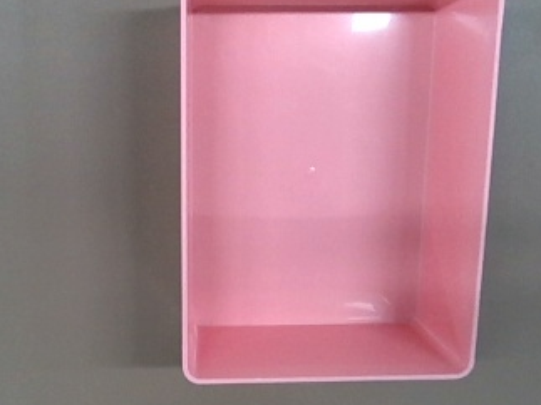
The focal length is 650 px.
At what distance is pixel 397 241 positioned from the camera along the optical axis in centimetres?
63.5

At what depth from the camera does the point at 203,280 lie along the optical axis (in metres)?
0.612

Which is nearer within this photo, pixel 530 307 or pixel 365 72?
pixel 365 72

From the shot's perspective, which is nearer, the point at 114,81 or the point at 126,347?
the point at 114,81

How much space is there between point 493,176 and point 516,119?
0.056 m

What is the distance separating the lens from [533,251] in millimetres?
659

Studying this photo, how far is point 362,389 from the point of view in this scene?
66.0 centimetres

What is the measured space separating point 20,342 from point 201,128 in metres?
0.269

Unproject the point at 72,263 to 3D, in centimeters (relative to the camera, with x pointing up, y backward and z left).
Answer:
(-5.8, -59.1, 18.5)

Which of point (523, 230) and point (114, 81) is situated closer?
point (114, 81)

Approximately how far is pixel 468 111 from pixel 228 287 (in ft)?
0.855

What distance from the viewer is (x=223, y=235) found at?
0.607 metres

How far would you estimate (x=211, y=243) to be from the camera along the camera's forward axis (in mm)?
607

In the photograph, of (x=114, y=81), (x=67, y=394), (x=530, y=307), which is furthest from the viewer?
(x=530, y=307)

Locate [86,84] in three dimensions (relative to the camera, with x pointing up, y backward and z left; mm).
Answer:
(106, -562, 164)

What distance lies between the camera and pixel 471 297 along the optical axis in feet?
1.835

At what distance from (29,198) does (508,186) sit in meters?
0.447

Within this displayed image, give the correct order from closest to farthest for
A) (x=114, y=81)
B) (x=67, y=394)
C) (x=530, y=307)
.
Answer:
(x=114, y=81) < (x=67, y=394) < (x=530, y=307)

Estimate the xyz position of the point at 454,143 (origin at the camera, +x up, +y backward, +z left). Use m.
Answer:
(0.051, -0.579, -0.155)

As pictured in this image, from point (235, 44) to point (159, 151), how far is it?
0.383 ft

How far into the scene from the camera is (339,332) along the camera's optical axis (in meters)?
0.626

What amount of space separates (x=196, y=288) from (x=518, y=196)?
31.5cm

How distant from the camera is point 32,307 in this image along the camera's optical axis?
0.592 m
